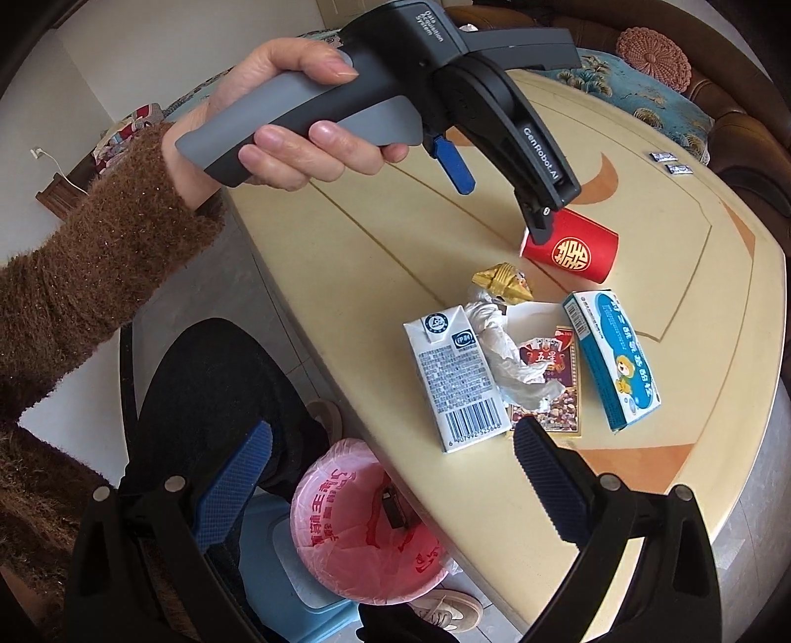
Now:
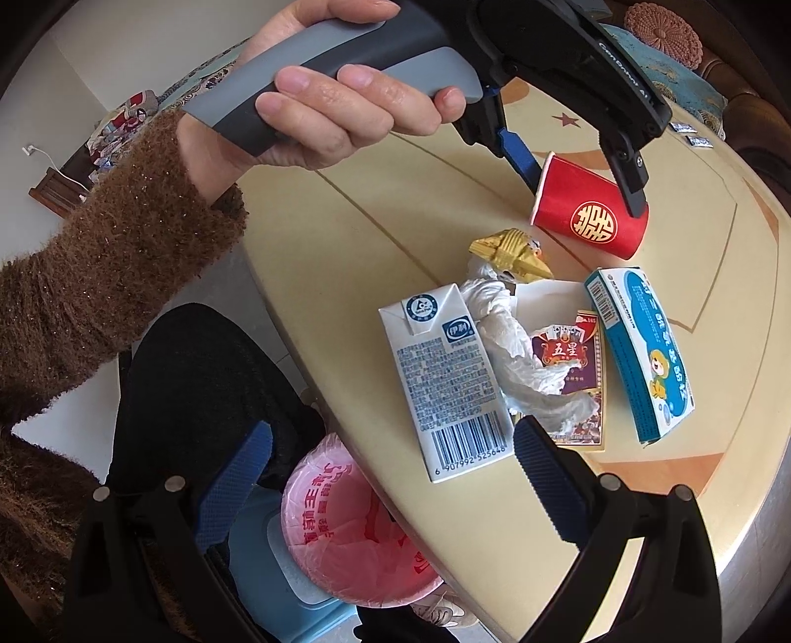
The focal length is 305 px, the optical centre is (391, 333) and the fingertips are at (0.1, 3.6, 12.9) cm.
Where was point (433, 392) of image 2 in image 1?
[446, 384]
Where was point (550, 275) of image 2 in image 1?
[532, 299]
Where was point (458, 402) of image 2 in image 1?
[464, 391]
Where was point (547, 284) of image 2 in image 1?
[532, 305]
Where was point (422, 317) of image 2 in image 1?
[437, 330]
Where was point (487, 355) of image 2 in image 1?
[484, 358]
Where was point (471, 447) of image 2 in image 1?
[475, 424]
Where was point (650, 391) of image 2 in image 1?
[616, 388]
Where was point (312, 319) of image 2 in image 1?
[336, 331]
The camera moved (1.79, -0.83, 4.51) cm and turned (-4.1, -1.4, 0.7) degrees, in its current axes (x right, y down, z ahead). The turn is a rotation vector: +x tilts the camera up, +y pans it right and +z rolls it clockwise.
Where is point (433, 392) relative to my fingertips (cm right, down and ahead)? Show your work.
Same point in image 1: (446, 384)
Lens distortion: small
Without the rotation = (446, 384) rotated by (4.1, 1.4, -0.7) degrees = (454, 361)
Shift in y = 361 - 392 = -31 px
Pixels from centre = 361 - 333 = 28 px
Depth = (focal length * move down - pixels from centre * move ahead) / shift = (305 * (-0.83) - 28 * 4.51) / (-31) = (-253.15 - 126.28) / (-31) = -379.43 / (-31) = 12.2 cm
Right of the camera = (x - centre x) * depth / focal length = (433 - 391) * 12.2 / 305 = 1.7 cm
Down from the camera = (y - centre y) * depth / focal length = (392 - 333) * 12.2 / 305 = 2.4 cm
From the fingertips = (right, down, depth) - fingertips = (1.7, 2.4, 12.2) - (0.1, 3.6, 12.9) = (1.6, -1.2, -0.7) cm
Is that point where the fingertips would close? maybe
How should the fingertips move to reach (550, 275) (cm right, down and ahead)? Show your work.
Same point in image 1: (532, 299)
Lens distortion: too large to triangulate
Estimated depth ≈ 12.0 cm
Right of the camera ≈ 7.0 cm
Down from the camera ≈ -2.6 cm
From the fingertips = (right, down, depth) - fingertips = (7.0, -2.6, 12.0) - (0.1, 3.6, 12.9) = (6.9, -6.2, -0.9) cm
Is that point where the fingertips would close? no
